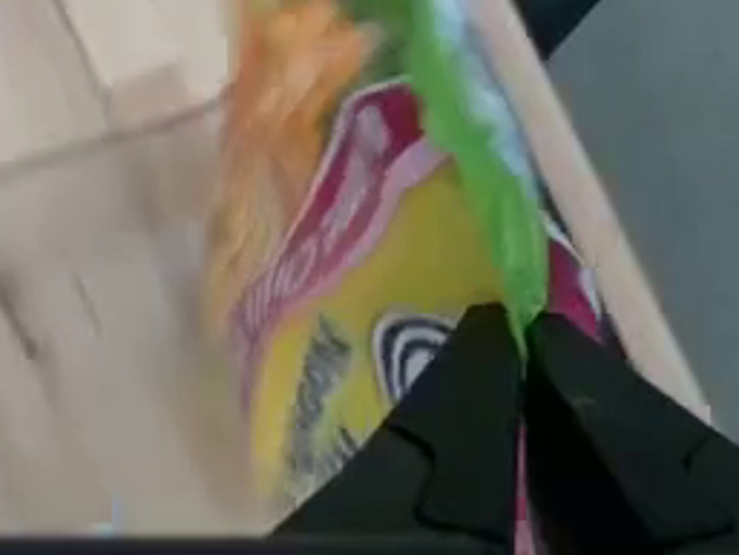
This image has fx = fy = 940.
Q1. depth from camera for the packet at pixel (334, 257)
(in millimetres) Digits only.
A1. 135

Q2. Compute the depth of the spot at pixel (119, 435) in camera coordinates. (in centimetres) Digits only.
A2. 29.8

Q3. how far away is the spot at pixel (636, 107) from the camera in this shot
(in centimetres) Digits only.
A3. 132.2

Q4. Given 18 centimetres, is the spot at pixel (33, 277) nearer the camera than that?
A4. no

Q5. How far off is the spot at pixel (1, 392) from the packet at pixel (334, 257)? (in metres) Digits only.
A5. 0.193

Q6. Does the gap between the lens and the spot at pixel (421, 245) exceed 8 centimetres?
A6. yes

